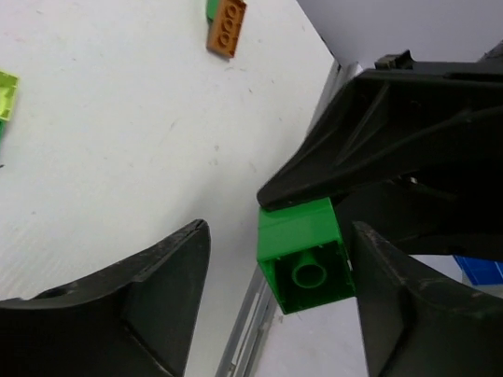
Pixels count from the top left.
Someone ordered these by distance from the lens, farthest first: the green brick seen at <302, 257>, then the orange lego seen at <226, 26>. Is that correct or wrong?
wrong
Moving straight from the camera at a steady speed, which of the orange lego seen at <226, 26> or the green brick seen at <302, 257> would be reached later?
the orange lego
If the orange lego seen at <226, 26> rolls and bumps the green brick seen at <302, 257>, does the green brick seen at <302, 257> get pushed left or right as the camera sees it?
right
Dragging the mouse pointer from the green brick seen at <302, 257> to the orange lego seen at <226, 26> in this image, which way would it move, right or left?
left
